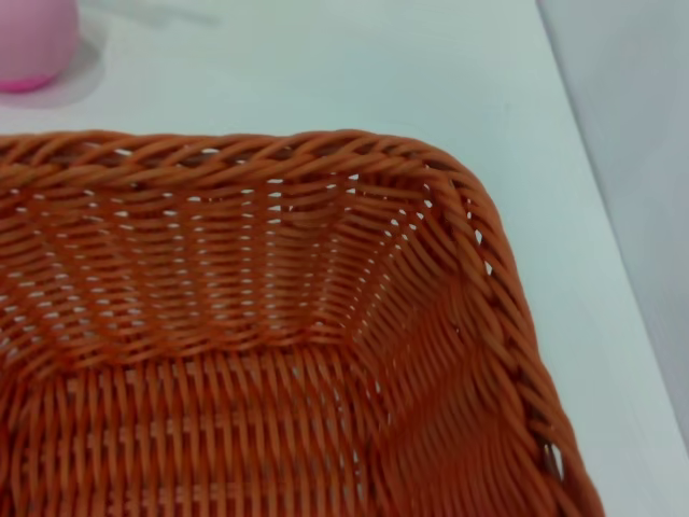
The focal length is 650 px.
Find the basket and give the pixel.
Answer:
[269,324]

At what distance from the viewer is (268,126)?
1.150 ft

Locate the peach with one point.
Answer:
(32, 44)
